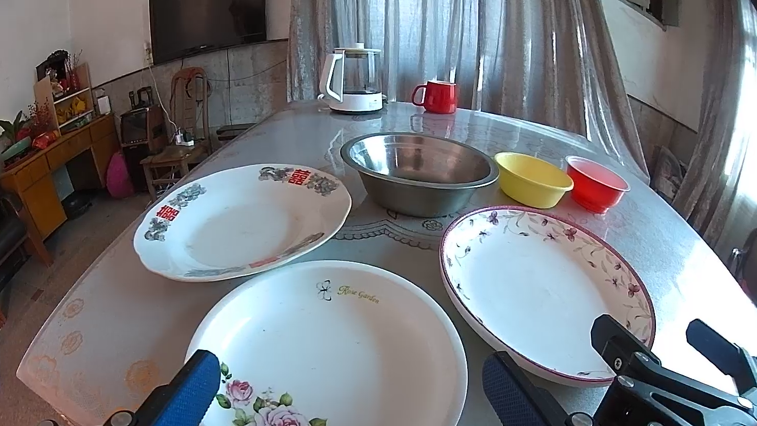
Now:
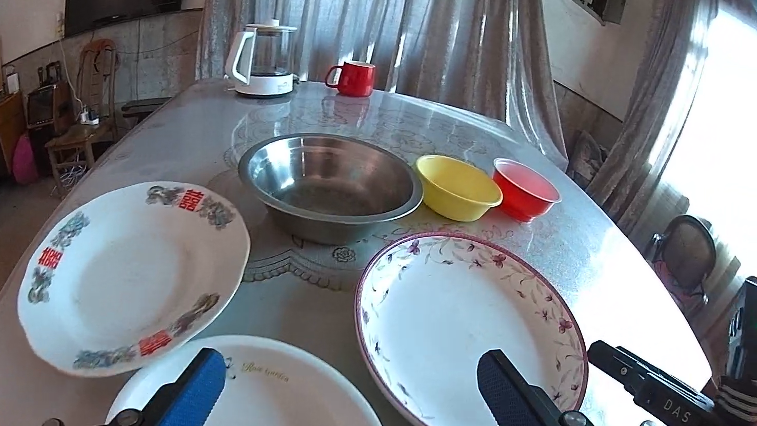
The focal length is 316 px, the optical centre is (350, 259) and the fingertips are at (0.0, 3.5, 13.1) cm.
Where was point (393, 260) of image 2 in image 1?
[474, 226]
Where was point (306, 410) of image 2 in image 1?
[393, 328]
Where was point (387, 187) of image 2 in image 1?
[469, 174]
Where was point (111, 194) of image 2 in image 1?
[226, 172]
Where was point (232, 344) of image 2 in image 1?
[332, 266]
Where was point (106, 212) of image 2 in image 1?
[221, 185]
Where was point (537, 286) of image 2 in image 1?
[607, 256]
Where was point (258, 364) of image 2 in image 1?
[352, 287]
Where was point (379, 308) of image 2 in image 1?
[462, 260]
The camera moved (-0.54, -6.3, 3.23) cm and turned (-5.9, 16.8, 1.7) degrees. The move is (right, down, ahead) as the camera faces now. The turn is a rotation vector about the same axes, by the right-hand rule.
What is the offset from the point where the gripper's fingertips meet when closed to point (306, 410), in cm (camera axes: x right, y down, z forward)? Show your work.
Match in image 1: (393, 328)
Lens distortion: too large to triangulate
Estimated depth ≈ 16.4 cm
Right of the camera ≈ -2.5 cm
Down from the camera ≈ 8.6 cm
From the fingertips = (right, down, depth) - fingertips = (-2.5, 8.6, 16.4) - (0.0, 3.5, 13.1) = (-2.5, 5.1, 3.3) cm
Between the fingers? no
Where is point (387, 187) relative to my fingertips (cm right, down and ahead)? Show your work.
Match in image 1: (469, 174)
Lens distortion: too large to triangulate
Estimated depth ≈ 32.6 cm
Right of the camera ≈ 4.0 cm
Down from the camera ≈ -7.6 cm
From the fingertips = (right, down, depth) - fingertips = (4.0, -7.6, 32.6) - (0.0, 3.5, 13.1) = (4.0, -11.1, 19.5) cm
Between the fingers? no
